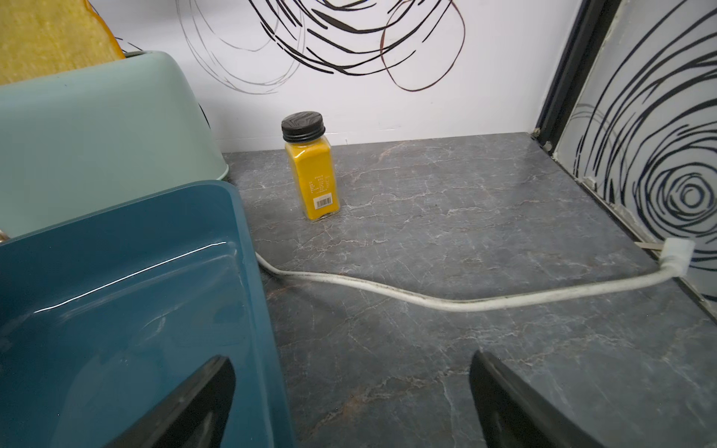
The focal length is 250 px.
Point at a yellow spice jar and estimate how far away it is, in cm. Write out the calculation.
Position in the image: (313, 171)
Opposite edges: (291, 170), (332, 159)
Span in pixels = √((332 − 291)² + (170 − 159)²) = 42 px
Actual span ≈ 4.3 cm
Depth = focal length × actual span / span in pixels = 250 × 4.3 / 42 = 25.6 cm
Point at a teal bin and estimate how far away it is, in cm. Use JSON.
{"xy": [117, 294], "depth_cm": 24.7}
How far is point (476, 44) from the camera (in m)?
0.38
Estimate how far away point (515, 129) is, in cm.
44.4
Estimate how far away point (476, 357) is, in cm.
9.8
